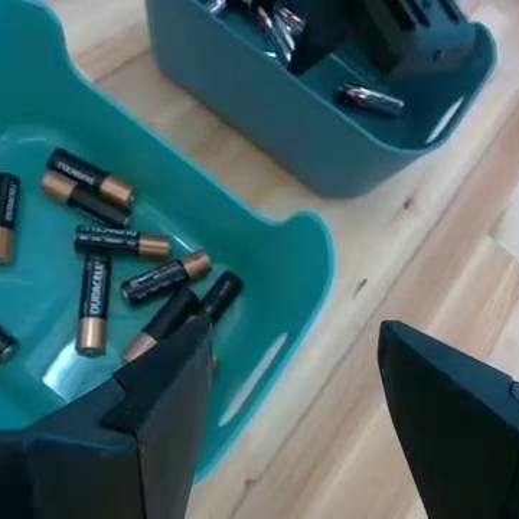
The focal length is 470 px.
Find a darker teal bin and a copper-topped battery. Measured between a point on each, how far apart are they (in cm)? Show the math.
Darker teal bin: pixel (340, 149), depth ≈ 25.1 cm
Copper-topped battery: pixel (116, 192), depth ≈ 25.6 cm
Difference across the image ≈ 12.4 cm
Depth difference = 25.6 − 25.1 = 0.5 cm
Straight-line distance = √(difference across the image² + depth difference²) = √(12.4² + 0.5²) = 12.4 cm
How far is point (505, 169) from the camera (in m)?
0.37
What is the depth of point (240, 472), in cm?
23.6
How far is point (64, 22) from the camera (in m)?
0.31
